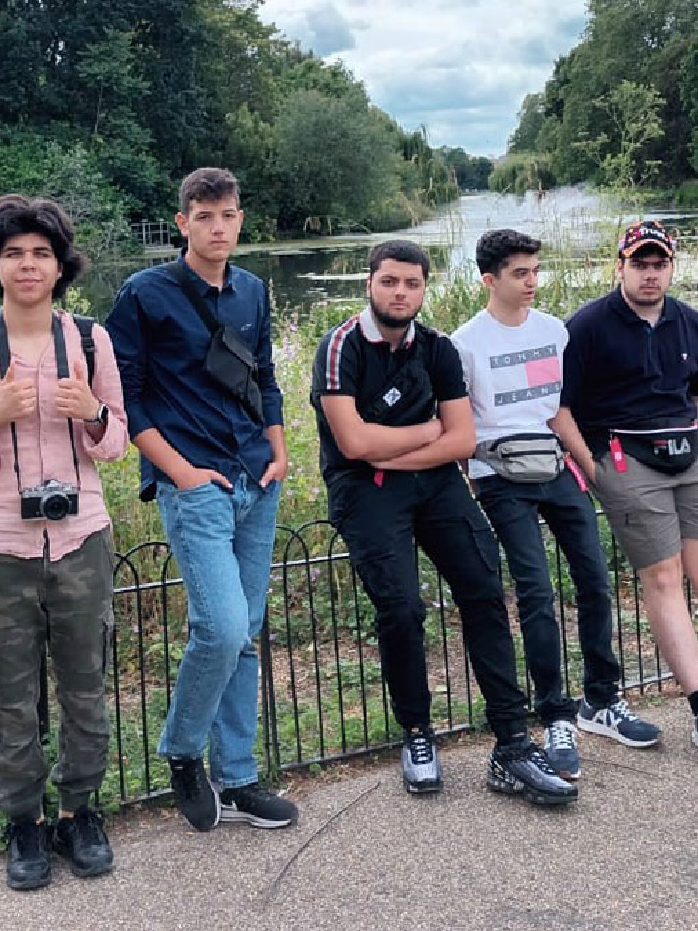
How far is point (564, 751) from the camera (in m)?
4.25
